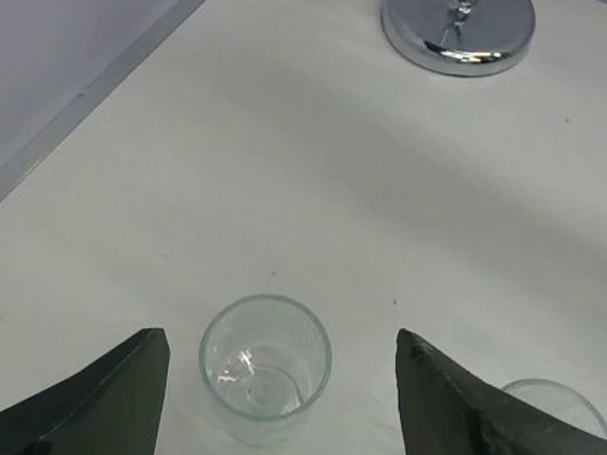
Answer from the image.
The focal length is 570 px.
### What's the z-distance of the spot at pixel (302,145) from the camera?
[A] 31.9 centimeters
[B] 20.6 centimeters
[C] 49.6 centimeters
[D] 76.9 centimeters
C

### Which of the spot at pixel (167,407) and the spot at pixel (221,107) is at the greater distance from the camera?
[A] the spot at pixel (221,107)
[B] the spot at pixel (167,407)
A

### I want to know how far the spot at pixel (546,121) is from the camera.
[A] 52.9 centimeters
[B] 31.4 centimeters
A

